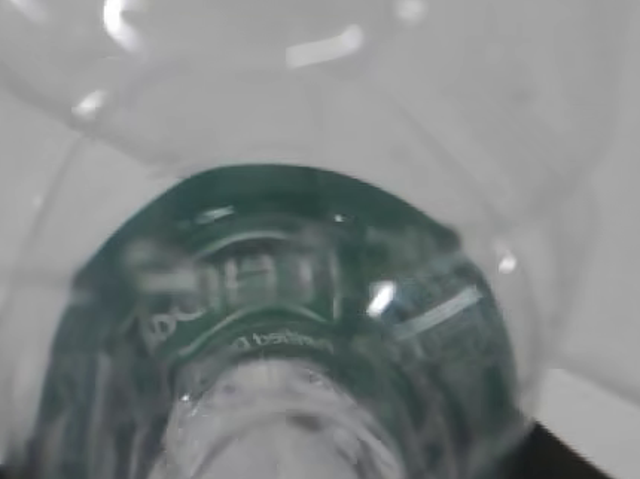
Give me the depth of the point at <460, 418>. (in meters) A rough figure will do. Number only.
0.10
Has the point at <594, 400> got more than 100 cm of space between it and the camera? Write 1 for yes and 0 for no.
0
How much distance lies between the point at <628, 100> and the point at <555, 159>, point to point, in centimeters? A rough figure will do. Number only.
5
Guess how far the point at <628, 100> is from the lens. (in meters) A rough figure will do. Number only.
0.41
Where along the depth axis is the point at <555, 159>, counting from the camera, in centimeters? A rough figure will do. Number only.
43
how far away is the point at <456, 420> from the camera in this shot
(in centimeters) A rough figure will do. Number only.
10
